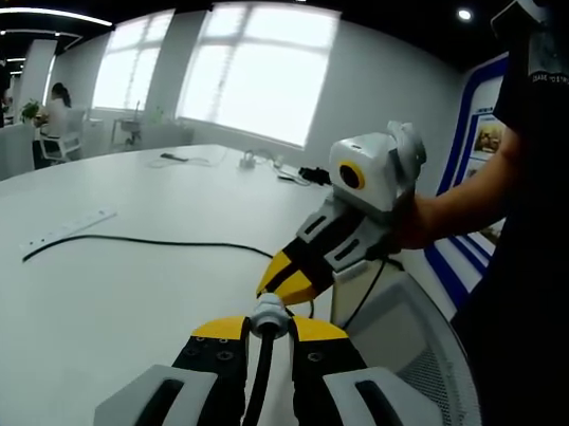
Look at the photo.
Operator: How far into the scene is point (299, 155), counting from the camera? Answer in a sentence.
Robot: The depth of point (299, 155) is 230.6 cm.
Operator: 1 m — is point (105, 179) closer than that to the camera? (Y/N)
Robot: Y
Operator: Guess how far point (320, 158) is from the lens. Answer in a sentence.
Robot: From where the picture was taken, point (320, 158) is about 225.4 cm away.
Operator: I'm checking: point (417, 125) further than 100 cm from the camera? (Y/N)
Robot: Y
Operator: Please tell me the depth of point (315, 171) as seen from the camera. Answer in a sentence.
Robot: The range from the camera to point (315, 171) is 168.8 cm.
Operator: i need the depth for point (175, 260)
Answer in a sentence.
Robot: From where the picture was taken, point (175, 260) is about 40.9 cm away.
